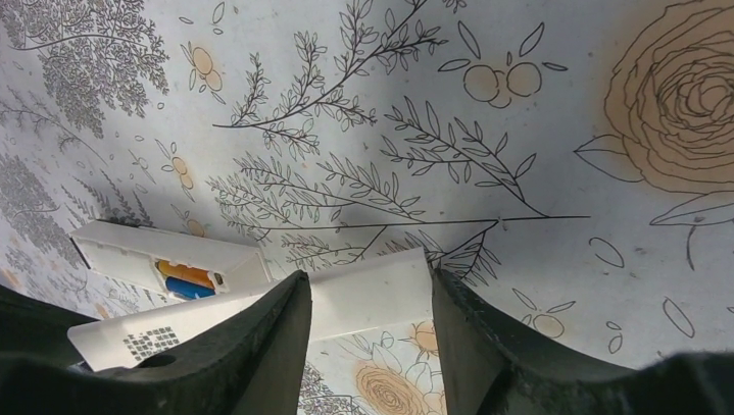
In this picture, how far from the camera is pixel (3,254)? Tell me briefly.
0.510m from the camera.
how far away is pixel (64,9) from pixel (59,57)
Tell me briefly.
My estimate is 0.032m.
Given 0.11m, is pixel (134,109) nearer the camera than that?
No.
How far from the camera would you say pixel (385,136) is? Tell me briefly.
Maybe 0.135m.
Which one is closer up, pixel (329,209) or pixel (64,9)? Tell me briefly.
Should be pixel (329,209).
please estimate depth for pixel (59,57)
Tell me briefly.
The camera is 0.219m from pixel (59,57).
What depth would a depth sensor at the camera report for pixel (131,335)? Tell me briefly.
Roughly 0.170m from the viewpoint.
How far apart, point to point, are pixel (134,109) and pixel (131,335)? Tell me briefly.
That's roughly 0.102m.
